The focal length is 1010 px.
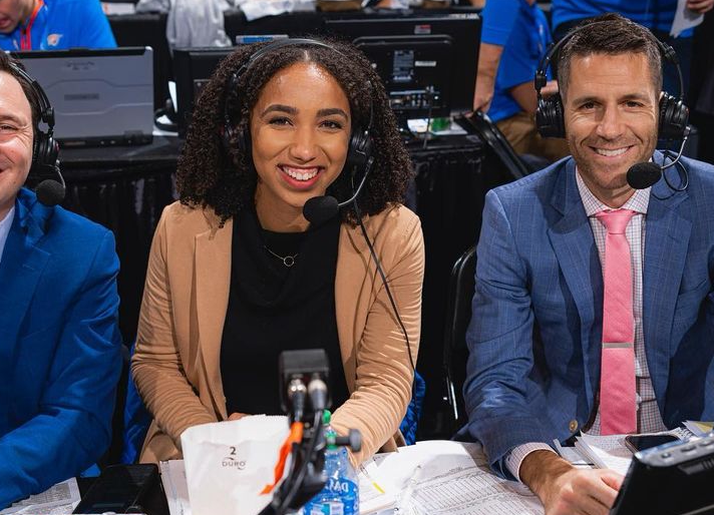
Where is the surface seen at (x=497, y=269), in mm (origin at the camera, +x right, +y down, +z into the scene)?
(288, 24, 2098)

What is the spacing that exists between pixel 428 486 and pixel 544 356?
537 mm

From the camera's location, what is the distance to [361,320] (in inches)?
84.8

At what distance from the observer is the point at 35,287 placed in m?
1.91

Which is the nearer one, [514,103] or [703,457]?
[703,457]

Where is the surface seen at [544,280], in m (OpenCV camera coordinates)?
(0.38, 0.05, 2.09)

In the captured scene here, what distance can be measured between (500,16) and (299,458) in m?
3.10

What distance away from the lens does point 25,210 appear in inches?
78.1

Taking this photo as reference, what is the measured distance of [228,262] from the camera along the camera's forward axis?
2.13m

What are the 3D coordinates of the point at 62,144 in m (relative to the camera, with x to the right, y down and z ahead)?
(-0.98, -0.38, 3.31)

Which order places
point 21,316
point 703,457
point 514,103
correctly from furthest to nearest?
point 514,103, point 21,316, point 703,457

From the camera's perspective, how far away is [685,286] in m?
2.12

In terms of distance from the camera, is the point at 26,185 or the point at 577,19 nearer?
the point at 26,185

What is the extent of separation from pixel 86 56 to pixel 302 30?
3.89ft

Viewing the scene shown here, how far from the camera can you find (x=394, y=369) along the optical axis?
6.92 ft

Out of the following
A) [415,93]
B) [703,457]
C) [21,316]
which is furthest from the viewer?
[415,93]

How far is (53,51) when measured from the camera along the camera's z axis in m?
3.11

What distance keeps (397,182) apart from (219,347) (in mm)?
528

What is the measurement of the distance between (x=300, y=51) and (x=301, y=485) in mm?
1279

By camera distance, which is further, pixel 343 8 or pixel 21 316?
pixel 343 8

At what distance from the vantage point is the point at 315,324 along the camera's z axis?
85.2 inches

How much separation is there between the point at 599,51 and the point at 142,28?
2808 mm

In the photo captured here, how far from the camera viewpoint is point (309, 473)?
104 cm
